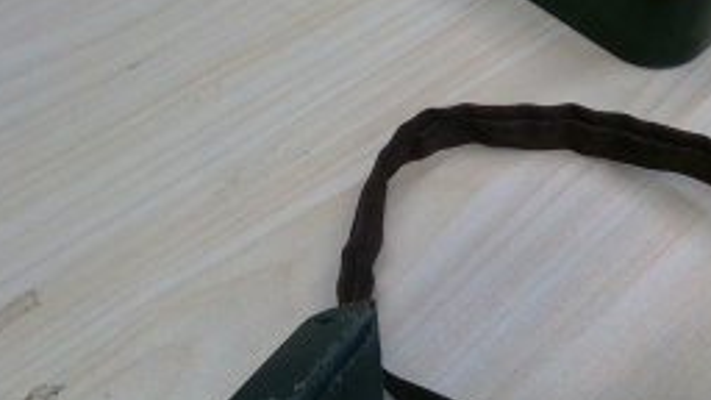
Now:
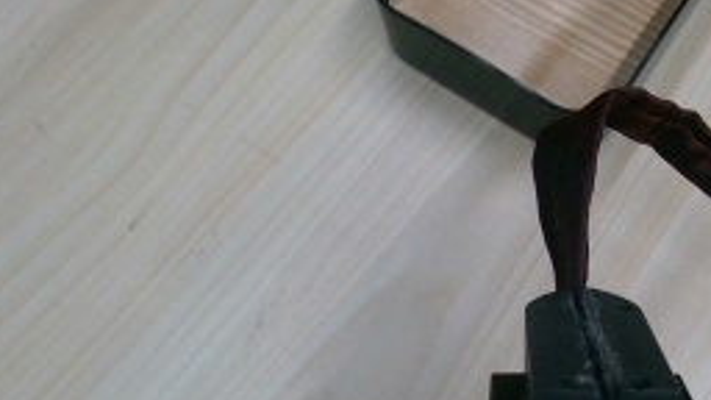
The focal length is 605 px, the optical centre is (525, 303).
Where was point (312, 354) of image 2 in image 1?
[284, 221]
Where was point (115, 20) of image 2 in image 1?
out of view
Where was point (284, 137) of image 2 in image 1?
[327, 11]
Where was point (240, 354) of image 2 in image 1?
[198, 206]
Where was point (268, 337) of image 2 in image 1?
[238, 194]
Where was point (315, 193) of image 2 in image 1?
[343, 64]
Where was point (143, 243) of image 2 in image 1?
[138, 82]
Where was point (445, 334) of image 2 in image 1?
[455, 227]
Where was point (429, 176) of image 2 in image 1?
[477, 67]
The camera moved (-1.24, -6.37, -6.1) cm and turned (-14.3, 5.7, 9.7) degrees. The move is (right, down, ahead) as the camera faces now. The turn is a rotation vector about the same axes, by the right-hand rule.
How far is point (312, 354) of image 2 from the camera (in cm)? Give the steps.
Match in image 1: (284, 221)
Lens distortion: small
Corrected for the turn = (284, 221) rotated by (14.3, -5.7, -9.7) degrees = (168, 104)
Disparity in y = 104 − 354 = -250 px
Pixels from centre = 104 − 303 = -199 px
Depth = (focal length × move down − pixels from centre × move ahead) / disparity = (605 × (-6.37) − (-199) × (-6.1)) / (-250) = (-3853.85 − 1213.9) / (-250) = -5067.75 / (-250) = 20.3 cm
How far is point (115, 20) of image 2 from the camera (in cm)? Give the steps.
Match in image 1: out of view, so can't triangulate
Estimated depth ≈ 22.5 cm
